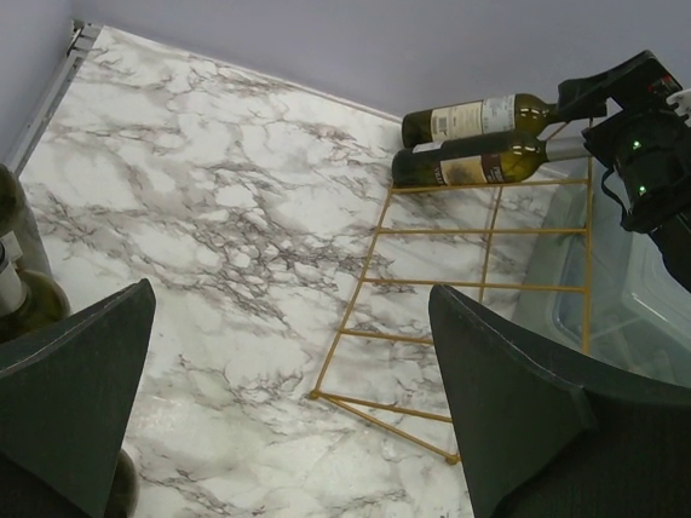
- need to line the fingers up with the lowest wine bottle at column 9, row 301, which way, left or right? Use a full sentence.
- Aligning the TCP with the lowest wine bottle at column 9, row 301 requires a shift to the left.
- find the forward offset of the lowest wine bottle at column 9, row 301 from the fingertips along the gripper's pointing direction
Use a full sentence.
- Moving straight along its axis, the tool tip reaches the level of the lowest wine bottle at column 9, row 301 after 7.7 centimeters.
